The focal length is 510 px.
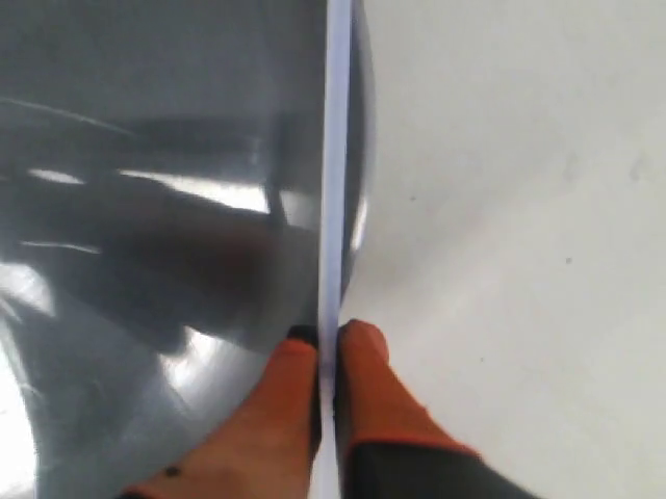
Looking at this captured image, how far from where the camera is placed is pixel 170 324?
151 mm

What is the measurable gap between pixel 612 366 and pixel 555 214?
0.064 m

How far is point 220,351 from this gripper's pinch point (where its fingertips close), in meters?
0.047

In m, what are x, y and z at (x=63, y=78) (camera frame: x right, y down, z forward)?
(-0.069, -0.038, 0.133)

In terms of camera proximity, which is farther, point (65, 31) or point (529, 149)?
point (529, 149)

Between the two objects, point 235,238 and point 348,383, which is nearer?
point 348,383

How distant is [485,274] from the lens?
0.561 ft

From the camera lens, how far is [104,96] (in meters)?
0.136

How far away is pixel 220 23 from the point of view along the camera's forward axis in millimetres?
136

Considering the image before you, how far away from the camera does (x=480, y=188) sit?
6.48 inches

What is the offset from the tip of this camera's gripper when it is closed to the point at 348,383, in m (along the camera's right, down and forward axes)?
(0.003, -0.005, -0.031)

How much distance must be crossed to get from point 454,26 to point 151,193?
0.329 ft

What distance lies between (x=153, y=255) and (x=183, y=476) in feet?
0.306

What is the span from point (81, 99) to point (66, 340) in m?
0.067

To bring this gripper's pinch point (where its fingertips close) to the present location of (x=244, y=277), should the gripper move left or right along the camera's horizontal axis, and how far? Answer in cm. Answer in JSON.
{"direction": "left", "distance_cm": 2.5}

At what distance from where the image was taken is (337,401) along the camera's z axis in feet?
0.323

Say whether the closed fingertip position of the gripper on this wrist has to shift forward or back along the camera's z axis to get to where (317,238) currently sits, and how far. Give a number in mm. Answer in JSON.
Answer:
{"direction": "forward", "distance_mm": 32}

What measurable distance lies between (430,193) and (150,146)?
8.4cm

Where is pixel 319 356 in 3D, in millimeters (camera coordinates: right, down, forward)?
(-2, 25, 101)

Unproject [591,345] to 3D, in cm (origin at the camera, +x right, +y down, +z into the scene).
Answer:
(9.3, 4.2, 18.5)

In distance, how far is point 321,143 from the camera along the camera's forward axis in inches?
5.70

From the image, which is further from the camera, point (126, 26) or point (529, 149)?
point (529, 149)

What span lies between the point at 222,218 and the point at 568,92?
11.5cm

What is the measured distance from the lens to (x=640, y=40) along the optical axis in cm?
16.6

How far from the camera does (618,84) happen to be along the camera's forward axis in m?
0.167

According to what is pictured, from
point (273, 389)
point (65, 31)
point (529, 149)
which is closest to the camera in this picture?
point (273, 389)

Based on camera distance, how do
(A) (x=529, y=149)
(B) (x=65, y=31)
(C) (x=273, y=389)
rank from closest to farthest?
(C) (x=273, y=389), (B) (x=65, y=31), (A) (x=529, y=149)
